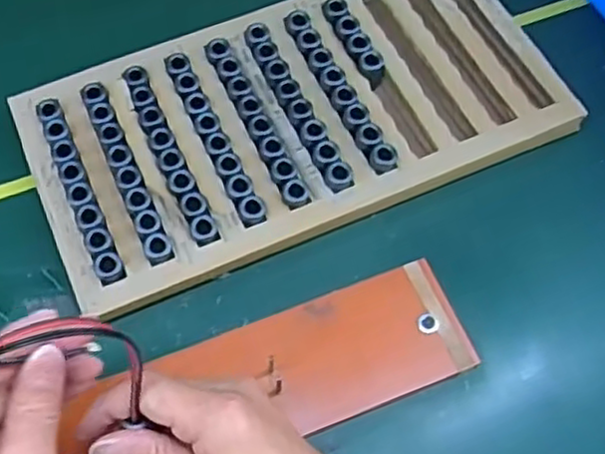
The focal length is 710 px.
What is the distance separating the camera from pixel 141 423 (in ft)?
1.165

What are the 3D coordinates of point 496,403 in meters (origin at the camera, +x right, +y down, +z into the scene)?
(0.113, 0.103, 0.435)

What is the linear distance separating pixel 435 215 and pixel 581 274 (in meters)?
0.099

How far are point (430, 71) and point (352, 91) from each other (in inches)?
2.44

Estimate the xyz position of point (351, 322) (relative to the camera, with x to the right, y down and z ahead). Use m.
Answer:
(0.029, 0.058, 0.440)

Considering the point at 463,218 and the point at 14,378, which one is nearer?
the point at 14,378

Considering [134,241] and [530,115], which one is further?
[530,115]

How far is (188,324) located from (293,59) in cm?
19.6

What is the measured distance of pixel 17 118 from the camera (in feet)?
1.517

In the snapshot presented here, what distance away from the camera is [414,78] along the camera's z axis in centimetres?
49.2

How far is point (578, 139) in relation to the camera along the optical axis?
19.74 inches

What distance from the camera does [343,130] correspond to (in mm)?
472

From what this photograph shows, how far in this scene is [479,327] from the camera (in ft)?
1.481

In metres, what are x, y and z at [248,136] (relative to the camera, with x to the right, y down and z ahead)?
(-0.036, -0.061, 0.464)

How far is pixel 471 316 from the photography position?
0.453m

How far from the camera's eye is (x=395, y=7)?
1.683 ft

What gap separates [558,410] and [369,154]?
0.190m

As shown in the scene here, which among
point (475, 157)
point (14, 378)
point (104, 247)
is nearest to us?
point (14, 378)

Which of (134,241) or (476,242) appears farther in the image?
(476,242)

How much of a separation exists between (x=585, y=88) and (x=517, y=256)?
0.149m

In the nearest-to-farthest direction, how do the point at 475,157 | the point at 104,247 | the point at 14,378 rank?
the point at 14,378, the point at 104,247, the point at 475,157

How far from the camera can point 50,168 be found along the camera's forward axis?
44.9 cm

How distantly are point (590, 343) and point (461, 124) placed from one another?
0.524ft
